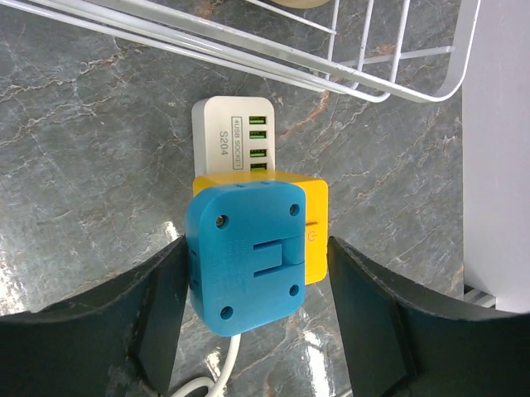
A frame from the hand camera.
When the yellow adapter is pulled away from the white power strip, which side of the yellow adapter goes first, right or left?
right
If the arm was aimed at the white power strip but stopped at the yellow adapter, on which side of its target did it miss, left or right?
right
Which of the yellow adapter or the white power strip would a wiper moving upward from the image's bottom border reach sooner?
the yellow adapter
